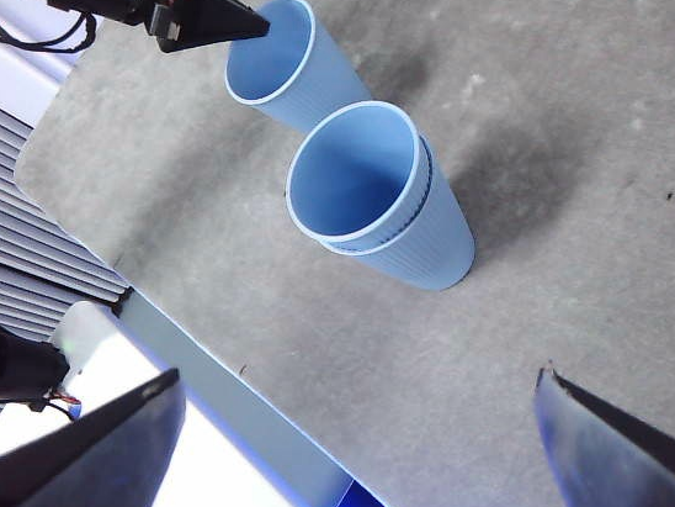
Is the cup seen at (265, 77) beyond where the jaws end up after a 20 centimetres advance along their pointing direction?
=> Yes.
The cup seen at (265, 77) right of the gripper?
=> No.
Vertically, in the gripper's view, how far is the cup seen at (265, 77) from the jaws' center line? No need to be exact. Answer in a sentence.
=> Nudge it 6 centimetres up.
